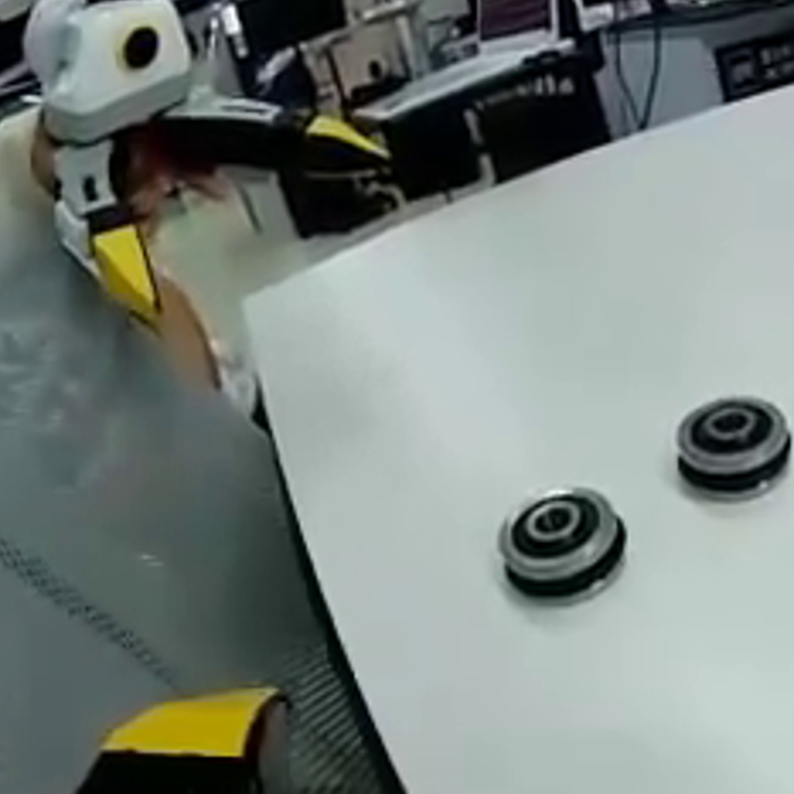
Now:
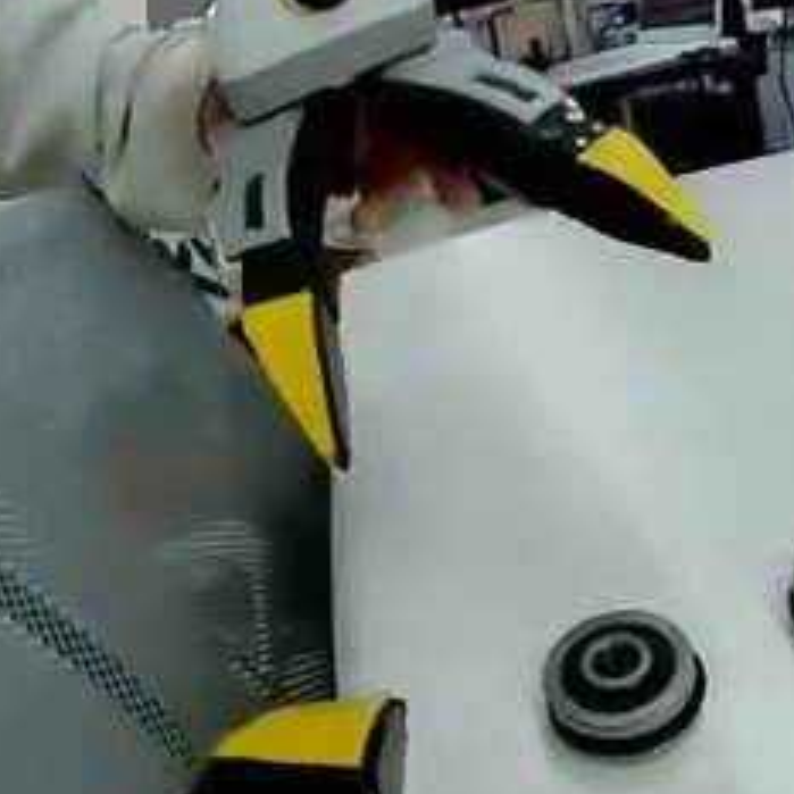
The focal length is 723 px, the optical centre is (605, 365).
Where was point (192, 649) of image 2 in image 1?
[195, 598]
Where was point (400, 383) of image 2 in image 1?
[317, 374]
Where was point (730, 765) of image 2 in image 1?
[654, 596]
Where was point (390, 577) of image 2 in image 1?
[348, 518]
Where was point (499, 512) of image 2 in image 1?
[428, 452]
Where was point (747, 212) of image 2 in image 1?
[597, 189]
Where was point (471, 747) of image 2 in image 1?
[447, 621]
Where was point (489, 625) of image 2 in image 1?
[440, 532]
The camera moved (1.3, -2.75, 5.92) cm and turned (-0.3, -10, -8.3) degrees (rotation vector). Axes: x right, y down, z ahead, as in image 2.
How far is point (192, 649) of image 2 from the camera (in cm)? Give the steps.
Same point in image 1: (195, 598)
Lens distortion: too large to triangulate
Depth by eye ≈ 19.9 cm
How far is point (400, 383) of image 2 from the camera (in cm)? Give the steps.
Same point in image 1: (317, 374)
Lens distortion: too large to triangulate
Depth by eye ≈ 40.0 cm
